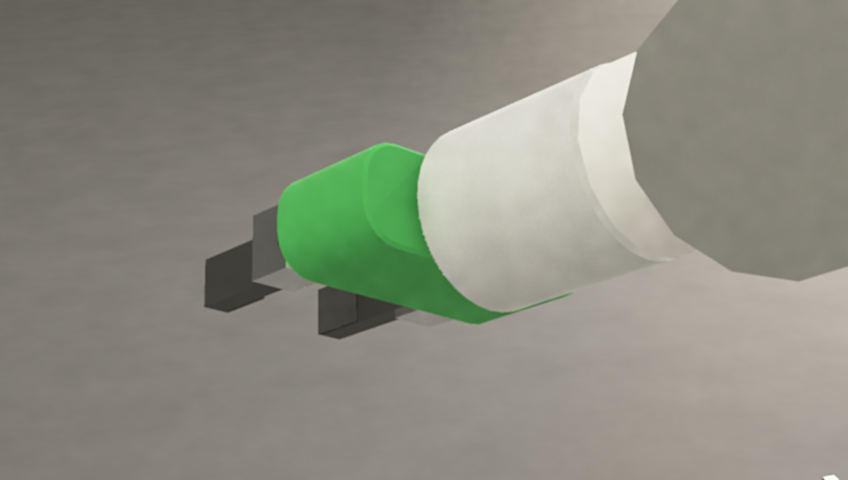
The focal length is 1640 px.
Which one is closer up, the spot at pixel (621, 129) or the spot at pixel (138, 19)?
The spot at pixel (621, 129)
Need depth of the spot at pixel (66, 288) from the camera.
1.45 metres
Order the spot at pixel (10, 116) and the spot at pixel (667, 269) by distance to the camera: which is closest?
The spot at pixel (667, 269)
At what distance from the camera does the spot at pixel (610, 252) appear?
0.55 metres
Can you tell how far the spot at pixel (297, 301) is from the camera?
1.39 metres
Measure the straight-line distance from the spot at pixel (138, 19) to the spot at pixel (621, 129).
2.24 metres
